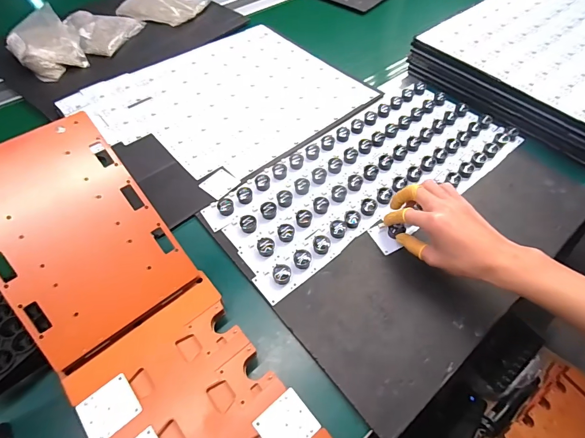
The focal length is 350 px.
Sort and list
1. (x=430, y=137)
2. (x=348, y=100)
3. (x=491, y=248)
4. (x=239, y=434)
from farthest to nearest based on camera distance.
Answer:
1. (x=348, y=100)
2. (x=430, y=137)
3. (x=491, y=248)
4. (x=239, y=434)

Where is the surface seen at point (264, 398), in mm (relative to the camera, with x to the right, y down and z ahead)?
(-27, 175, 335)

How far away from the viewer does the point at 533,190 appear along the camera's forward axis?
0.519 m

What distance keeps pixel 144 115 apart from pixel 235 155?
0.628 feet

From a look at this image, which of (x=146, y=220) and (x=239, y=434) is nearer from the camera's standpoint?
(x=239, y=434)

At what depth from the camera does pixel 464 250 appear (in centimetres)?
37.5

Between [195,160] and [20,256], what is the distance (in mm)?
273

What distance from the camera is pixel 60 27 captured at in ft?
2.272

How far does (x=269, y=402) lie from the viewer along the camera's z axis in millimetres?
333

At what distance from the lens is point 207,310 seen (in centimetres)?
38.3

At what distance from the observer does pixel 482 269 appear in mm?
371

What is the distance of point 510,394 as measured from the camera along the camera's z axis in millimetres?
837

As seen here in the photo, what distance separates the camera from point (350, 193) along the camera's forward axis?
0.517 metres

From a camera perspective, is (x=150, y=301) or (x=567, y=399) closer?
(x=150, y=301)

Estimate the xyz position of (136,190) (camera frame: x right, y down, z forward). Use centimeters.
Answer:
(-17.8, -3.3, 39.5)

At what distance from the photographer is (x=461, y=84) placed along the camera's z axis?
0.619 m

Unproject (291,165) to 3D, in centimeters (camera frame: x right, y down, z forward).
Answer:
(-0.2, -8.3, 54.0)

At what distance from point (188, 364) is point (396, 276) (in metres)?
0.269

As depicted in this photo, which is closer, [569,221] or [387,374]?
[387,374]

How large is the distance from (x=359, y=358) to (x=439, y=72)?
0.531m

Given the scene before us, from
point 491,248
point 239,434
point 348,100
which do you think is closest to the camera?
point 239,434

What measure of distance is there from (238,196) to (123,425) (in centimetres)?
29.6

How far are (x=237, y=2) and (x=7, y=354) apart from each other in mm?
862
